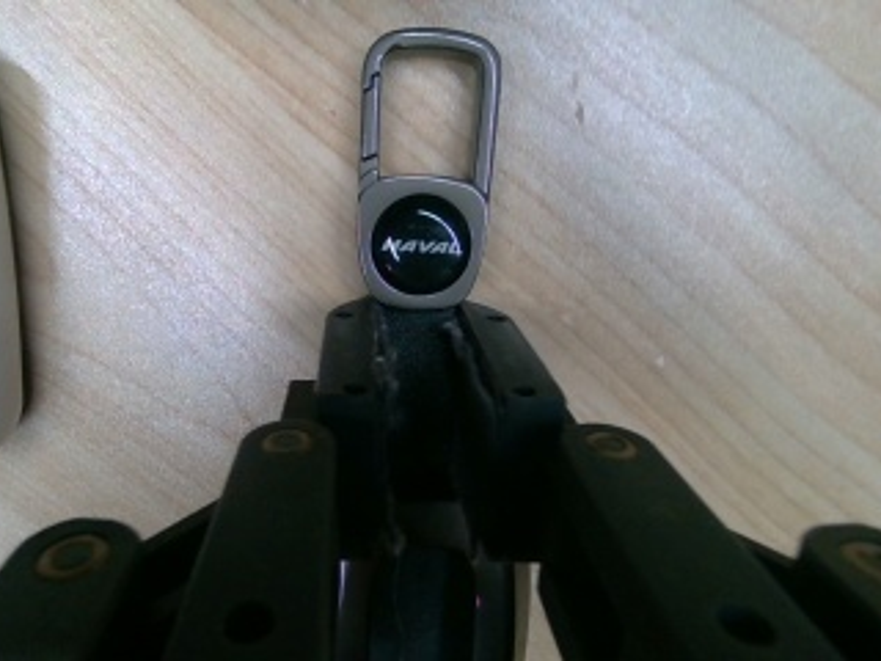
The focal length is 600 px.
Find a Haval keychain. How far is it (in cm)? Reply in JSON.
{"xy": [419, 213], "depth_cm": 7.9}
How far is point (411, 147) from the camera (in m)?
0.098
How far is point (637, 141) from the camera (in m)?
0.099
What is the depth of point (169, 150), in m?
0.098
